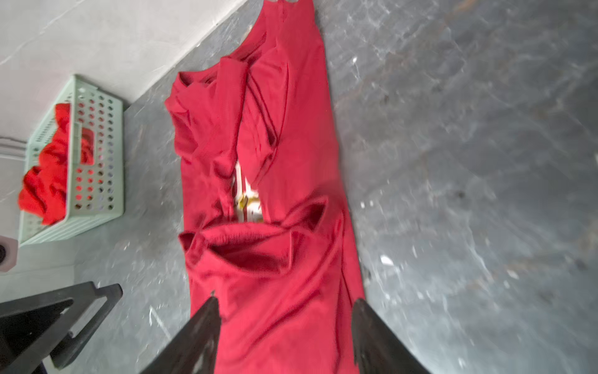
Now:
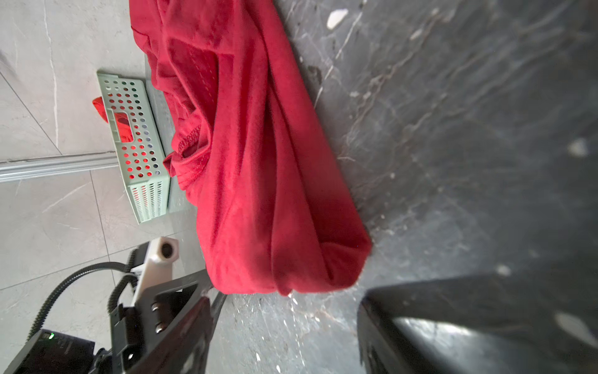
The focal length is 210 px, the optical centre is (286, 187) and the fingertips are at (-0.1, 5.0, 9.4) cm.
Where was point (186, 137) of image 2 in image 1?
[228, 234]
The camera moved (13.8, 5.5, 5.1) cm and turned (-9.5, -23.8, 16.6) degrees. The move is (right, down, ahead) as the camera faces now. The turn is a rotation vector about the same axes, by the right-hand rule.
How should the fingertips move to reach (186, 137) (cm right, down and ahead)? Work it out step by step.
Same point in image 1: (228, 234)
Lens distortion: small
Without the rotation = (228, 234) rotated by (9.5, 23.8, -16.6) degrees = (326, 199)
Shift in x = 326 - 186 = 140 px
Pixels from centre = 326 - 286 = 40 px
Depth = (focal length × move right - pixels from centre × move ahead) / shift = (210 × 13.8 - 40 × 5.1) / 140 = (2898 - 204) / 140 = 2694 / 140 = 19.2 cm
Right of the camera ≈ -9.2 cm
Down from the camera ≈ -4.3 cm
Offset = (right, down, depth) - fingertips = (-9.2, -4.3, 19.2) - (-0.1, 5.0, 9.4) = (-9.1, -9.3, 9.8) cm
Would closing now pinch that exact spot? no
